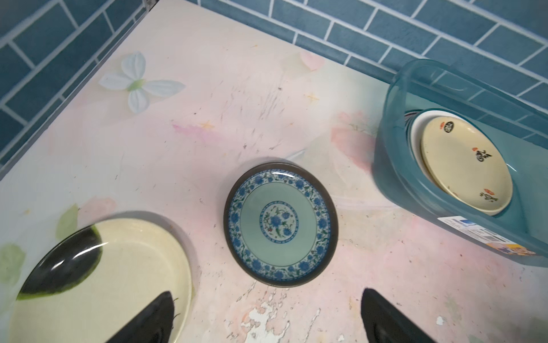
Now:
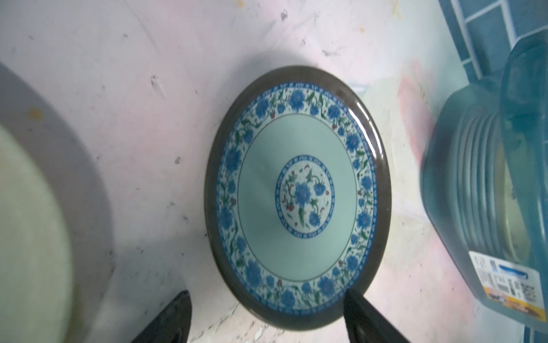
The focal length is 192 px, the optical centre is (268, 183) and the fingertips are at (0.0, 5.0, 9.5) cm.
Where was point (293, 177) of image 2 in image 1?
[267, 214]
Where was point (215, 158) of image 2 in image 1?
[226, 219]
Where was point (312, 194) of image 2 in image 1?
[282, 219]
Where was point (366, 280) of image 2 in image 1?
[330, 257]
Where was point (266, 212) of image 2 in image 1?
[257, 235]
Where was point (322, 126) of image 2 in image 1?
[278, 184]
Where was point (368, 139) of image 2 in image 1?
[307, 179]
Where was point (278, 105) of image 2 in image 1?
[250, 186]
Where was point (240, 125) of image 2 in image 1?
[234, 202]
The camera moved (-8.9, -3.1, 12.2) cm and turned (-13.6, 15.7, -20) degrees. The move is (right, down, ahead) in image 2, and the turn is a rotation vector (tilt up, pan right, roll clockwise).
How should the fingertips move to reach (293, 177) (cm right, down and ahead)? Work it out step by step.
Same point in image 1: (267, 214)
Lens distortion: small
With the camera's turn undone = (267, 214) rotated by (13.6, -15.7, 20) degrees = (211, 157)
Shift in x = 211 − 293 = -82 px
Pixels from centre = 211 − 268 = -57 px
Depth = (focal length × move right − pixels from centre × move ahead) / shift = (192 × (-8.9) − (-57) × 12.2) / (-82) = (-1708.8 − (-695.4)) / (-82) = -1013.4 / (-82) = 12.4 cm
Right of the camera = (x − centre x) × depth / focal length = (293 − 268) × 12.4 / 192 = 1.6 cm
Down from the camera = (y − centre y) × depth / focal length = (177 − 183) × 12.4 / 192 = -0.4 cm
Offset = (right, down, depth) − fingertips = (1.6, -0.4, 12.4) − (0.0, 5.0, 9.5) = (1.6, -5.4, 2.9) cm
Would the fingertips close on that exact spot? no
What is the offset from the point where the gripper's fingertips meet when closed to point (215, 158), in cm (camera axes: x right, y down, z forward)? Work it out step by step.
Same point in image 1: (226, 219)
Lens distortion: small
With the camera's turn undone = (226, 219) rotated by (13.6, -15.7, 20) degrees = (164, 147)
Shift in x = 164 − 215 = -51 px
Pixels from centre = 164 − 268 = -104 px
Depth = (focal length × move right − pixels from centre × move ahead) / shift = (192 × (-8.9) − (-104) × 12.2) / (-51) = (-1708.8 − (-1268.8)) / (-51) = -440 / (-51) = 8.6 cm
Right of the camera = (x − centre x) × depth / focal length = (215 − 268) × 8.6 / 192 = -2.4 cm
Down from the camera = (y − centre y) × depth / focal length = (158 − 183) × 8.6 / 192 = -1.1 cm
Offset = (right, down, depth) − fingertips = (-2.4, -1.1, 8.6) − (0.0, 5.0, 9.5) = (-2.4, -6.1, -0.9) cm
Would the fingertips close on that exact spot? no
